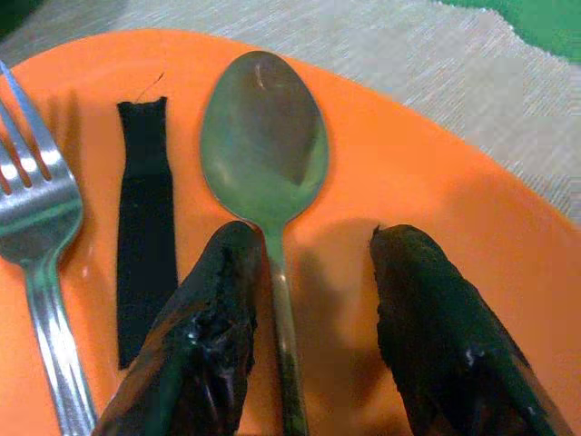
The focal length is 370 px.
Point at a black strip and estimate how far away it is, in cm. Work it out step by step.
Pixel: (144, 228)
Opposite edges: (118, 232), (174, 232)
Size in pixels = 174 - 118 = 56 px
Actual size: about 1.6 cm
Distance from the camera = focal length * actual size / size in pixels = 370 * 1.6 / 56 = 10.6 cm
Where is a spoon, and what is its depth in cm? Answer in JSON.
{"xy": [262, 153], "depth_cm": 11.5}
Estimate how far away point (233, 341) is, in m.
0.065
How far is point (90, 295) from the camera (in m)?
0.097
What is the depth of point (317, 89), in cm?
13.4
